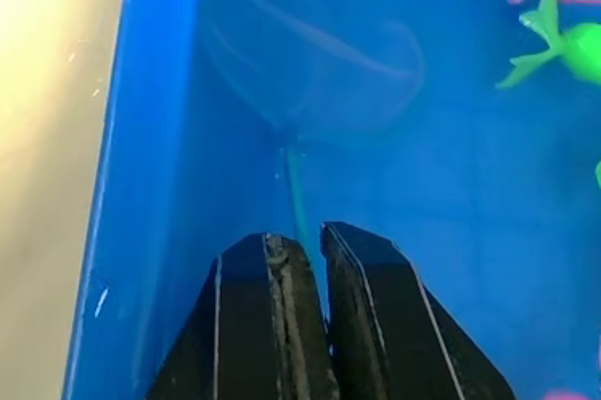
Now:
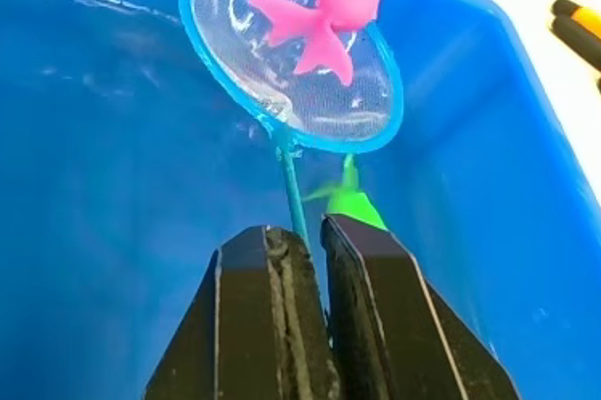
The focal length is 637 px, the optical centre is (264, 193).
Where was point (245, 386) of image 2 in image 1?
on the gripper
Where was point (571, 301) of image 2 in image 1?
out of view
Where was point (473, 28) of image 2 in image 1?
out of view
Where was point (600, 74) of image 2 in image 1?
out of view
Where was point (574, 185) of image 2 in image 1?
out of view
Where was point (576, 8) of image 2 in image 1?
out of view
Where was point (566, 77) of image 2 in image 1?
out of view
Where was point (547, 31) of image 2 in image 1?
out of view
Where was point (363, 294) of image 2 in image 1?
on the gripper
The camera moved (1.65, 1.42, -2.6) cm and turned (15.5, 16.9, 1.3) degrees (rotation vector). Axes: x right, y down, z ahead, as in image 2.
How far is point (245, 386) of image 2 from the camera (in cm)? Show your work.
Same point in image 1: it moves with the camera, so can't triangulate
Estimated depth ≈ 6.0 cm
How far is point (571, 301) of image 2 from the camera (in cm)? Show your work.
Same point in image 1: out of view, so can't triangulate
Estimated depth ≈ 21.6 cm
